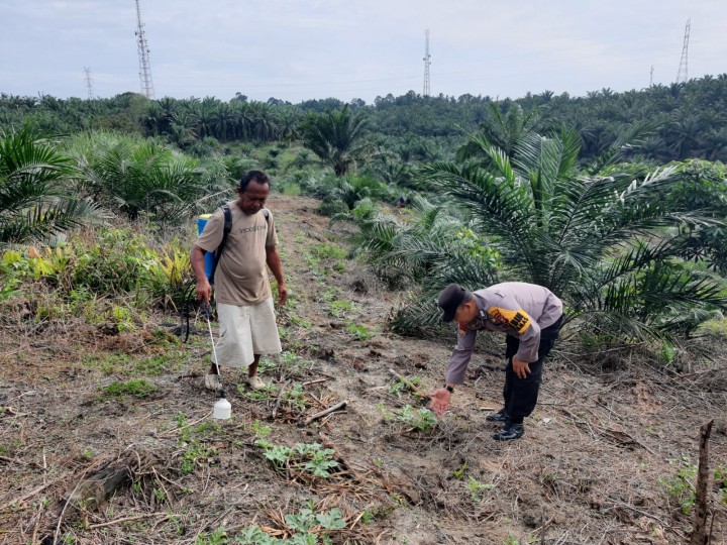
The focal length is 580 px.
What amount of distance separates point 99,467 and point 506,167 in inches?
201

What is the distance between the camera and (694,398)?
18.9 ft

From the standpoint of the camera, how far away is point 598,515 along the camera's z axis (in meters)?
3.54

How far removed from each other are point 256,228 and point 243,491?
1.85 meters

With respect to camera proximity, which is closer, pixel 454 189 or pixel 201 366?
pixel 201 366

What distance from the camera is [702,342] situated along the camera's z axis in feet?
22.7

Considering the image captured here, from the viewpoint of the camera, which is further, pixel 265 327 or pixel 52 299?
pixel 52 299

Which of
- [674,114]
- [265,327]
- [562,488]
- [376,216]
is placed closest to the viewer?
[562,488]

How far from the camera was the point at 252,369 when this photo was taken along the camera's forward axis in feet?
15.3

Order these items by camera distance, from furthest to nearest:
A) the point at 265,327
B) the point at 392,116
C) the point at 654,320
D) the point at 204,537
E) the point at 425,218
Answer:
the point at 392,116 → the point at 425,218 → the point at 654,320 → the point at 265,327 → the point at 204,537

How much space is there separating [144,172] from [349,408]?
678 cm

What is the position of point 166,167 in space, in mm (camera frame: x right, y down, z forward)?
(-3391, -1812, 9977)

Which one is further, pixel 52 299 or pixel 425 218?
pixel 425 218

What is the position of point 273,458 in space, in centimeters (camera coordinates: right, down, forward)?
(-55, 114, 354)

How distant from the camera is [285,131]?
57.7 meters

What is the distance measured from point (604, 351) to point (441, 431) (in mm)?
2924

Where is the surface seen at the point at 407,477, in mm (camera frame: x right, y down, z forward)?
(282, 1317, 3723)

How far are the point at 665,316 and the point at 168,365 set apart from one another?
18.5 feet

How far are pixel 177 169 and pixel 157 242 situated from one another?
5.39 feet

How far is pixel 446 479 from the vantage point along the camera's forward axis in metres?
3.79

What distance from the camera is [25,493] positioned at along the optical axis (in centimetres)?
311

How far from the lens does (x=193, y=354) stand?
217 inches

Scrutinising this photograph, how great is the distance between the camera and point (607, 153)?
22.3 feet
